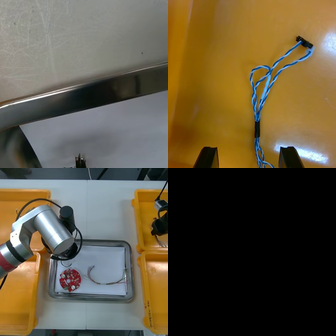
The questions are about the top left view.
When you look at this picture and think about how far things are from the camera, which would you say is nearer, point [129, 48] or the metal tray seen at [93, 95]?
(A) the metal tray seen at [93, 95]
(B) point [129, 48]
A

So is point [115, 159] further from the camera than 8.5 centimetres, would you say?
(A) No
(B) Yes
B

